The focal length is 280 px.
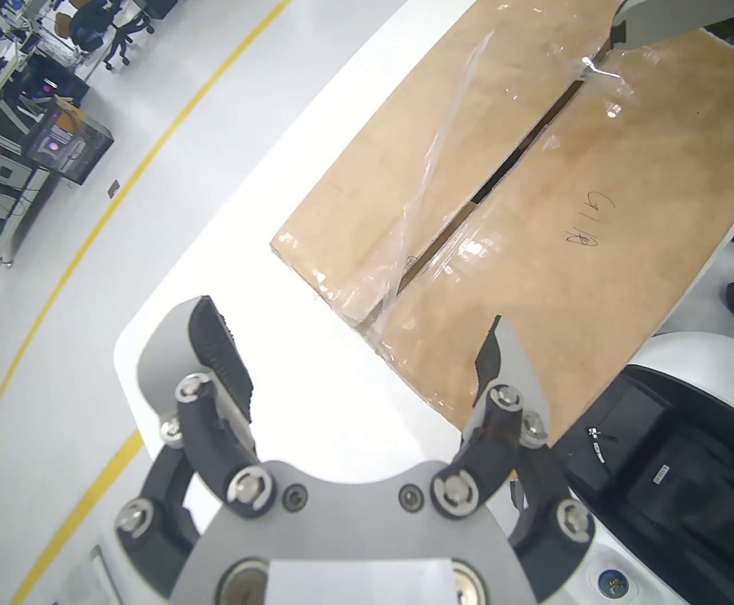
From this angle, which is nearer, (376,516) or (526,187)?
(376,516)

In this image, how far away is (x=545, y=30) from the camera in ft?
0.615

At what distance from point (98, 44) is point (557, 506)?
4.072m

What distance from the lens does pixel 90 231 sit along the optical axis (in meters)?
1.775

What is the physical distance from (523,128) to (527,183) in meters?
0.044

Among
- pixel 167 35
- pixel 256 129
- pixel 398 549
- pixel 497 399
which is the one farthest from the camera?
pixel 167 35

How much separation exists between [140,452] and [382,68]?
172.9 cm

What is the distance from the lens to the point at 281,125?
1367mm

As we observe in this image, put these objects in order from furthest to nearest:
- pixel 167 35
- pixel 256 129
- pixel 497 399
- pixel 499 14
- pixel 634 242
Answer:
pixel 167 35
pixel 256 129
pixel 499 14
pixel 634 242
pixel 497 399

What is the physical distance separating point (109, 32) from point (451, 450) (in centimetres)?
421.3

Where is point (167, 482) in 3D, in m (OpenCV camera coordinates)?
(-0.052, 0.048, 0.071)

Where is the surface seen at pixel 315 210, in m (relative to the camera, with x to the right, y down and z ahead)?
(-0.035, -0.078, 0.226)

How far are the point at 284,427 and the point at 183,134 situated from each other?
2.025 meters

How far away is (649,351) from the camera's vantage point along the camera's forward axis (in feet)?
1.718

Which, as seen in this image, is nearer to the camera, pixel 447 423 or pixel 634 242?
pixel 634 242

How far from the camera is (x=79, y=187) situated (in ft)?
6.512

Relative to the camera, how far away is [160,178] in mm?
1622

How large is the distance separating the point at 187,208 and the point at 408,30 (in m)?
1.456

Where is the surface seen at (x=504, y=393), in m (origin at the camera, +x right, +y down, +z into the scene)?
(0.045, 0.028, 0.083)

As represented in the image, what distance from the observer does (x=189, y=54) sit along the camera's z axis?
1873 mm

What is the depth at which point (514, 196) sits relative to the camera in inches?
6.84

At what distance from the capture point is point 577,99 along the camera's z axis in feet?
0.560
